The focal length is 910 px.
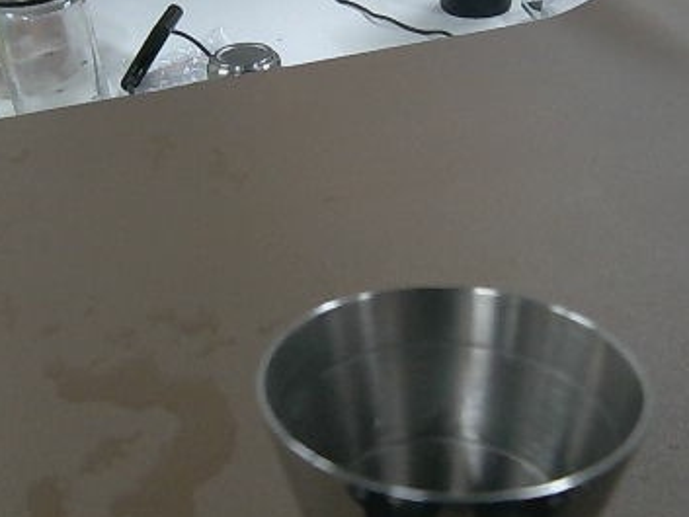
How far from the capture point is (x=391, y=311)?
204 mm

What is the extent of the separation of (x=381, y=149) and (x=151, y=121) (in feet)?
0.428

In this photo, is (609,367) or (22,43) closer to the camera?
(609,367)

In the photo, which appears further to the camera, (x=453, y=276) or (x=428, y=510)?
(x=453, y=276)

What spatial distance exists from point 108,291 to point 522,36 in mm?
314

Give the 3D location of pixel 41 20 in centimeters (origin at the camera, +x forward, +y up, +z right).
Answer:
(53.0, 14.0, -17.8)

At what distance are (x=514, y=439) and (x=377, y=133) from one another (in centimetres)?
28.2

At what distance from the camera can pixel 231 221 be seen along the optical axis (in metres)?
0.405

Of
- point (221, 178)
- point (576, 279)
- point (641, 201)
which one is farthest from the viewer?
point (221, 178)

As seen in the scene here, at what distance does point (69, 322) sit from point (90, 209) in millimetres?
81

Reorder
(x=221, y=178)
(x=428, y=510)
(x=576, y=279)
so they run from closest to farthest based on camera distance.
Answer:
(x=428, y=510)
(x=576, y=279)
(x=221, y=178)

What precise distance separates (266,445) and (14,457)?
0.267 ft

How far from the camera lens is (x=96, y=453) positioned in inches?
11.79

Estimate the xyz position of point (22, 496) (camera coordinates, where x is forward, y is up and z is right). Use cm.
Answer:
(28.8, -7.3, -9.9)

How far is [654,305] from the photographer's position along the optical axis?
0.339 metres

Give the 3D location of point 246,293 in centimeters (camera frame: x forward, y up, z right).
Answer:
(36.2, -1.4, -3.9)

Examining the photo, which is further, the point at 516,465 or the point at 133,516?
the point at 133,516

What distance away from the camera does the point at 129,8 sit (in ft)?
3.070

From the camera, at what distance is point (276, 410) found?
0.606ft

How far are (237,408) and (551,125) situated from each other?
0.235 m

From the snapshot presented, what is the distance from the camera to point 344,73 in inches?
20.62

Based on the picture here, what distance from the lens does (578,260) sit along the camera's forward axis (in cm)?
36.4

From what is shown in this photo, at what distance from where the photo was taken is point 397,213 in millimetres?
400
